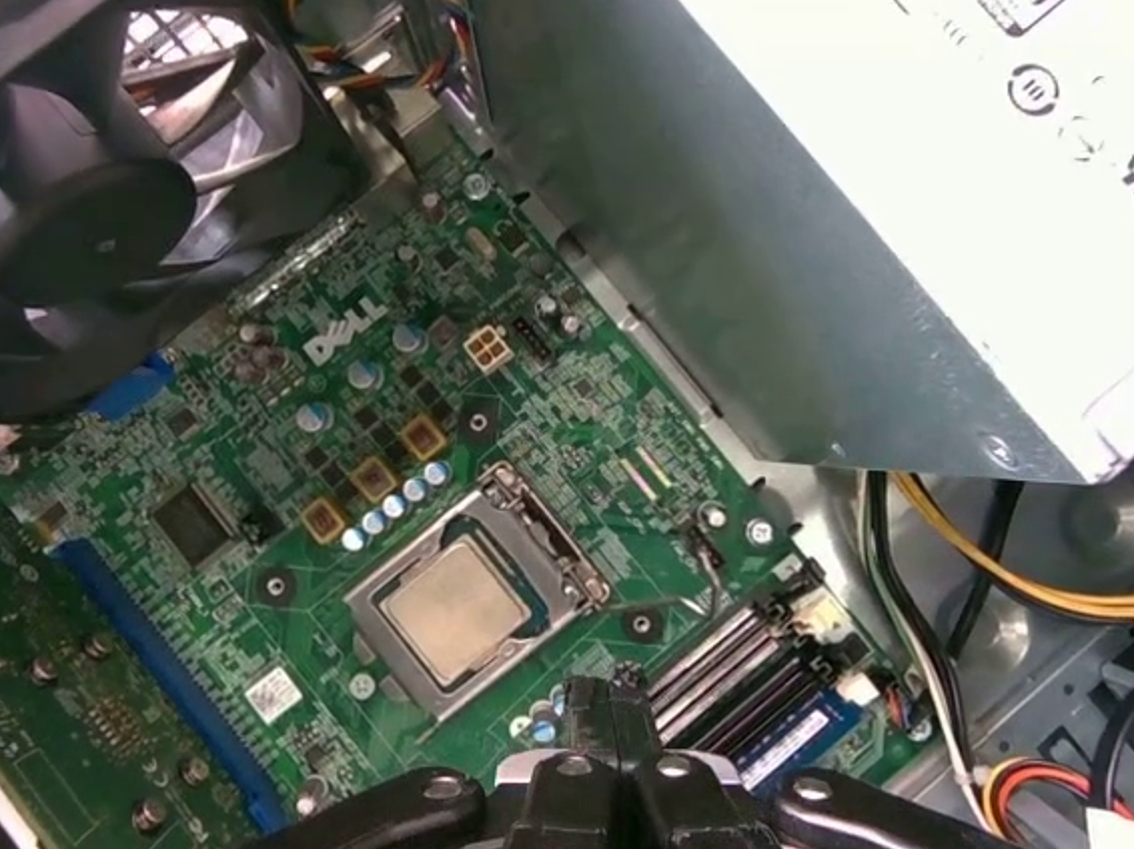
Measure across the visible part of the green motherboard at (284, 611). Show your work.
Real size: about 18.0 cm
Opposite edges: (22, 802), (639, 353)
Size in the image = sqrt((639 - 22)^2 + (802 - 353)^2) = 763 px
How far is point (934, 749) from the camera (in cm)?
23.1
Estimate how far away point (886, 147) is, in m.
0.10
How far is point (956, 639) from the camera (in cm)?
23.8
